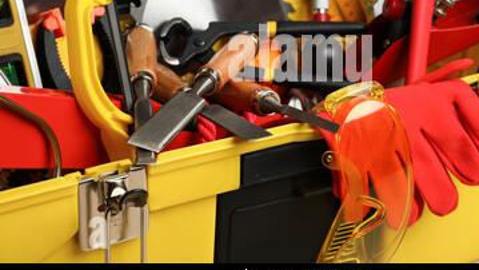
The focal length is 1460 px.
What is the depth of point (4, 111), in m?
1.320
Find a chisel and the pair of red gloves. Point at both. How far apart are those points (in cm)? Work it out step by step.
Chisel: at (142, 79), depth ≈ 139.4 cm
Pair of red gloves: at (431, 145), depth ≈ 145.4 cm
Gap in the image plane ≈ 28.9 cm
Depth gap = 145.4 - 139.4 = 6.0 cm
Distance = √(gap in the image plane² + depth gap²) = √(28.9² + 6.0²) = 29.5 cm
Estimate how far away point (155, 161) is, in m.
1.310
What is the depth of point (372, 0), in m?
1.698
